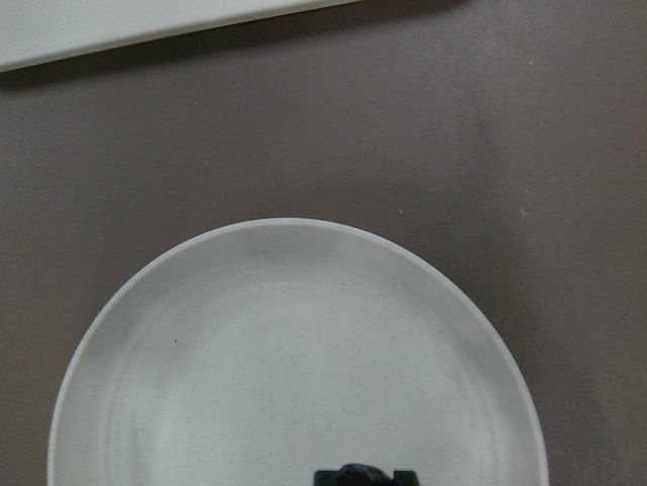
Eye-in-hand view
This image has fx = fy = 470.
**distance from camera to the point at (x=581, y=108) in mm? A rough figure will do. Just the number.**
204

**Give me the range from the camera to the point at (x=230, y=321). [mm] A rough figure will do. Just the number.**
205

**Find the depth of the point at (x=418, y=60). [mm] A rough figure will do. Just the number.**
217

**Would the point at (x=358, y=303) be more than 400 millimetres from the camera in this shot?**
nope

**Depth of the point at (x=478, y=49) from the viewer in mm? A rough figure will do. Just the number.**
213

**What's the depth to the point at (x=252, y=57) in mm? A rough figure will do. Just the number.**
229

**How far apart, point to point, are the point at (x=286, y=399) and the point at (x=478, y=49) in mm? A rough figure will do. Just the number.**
178

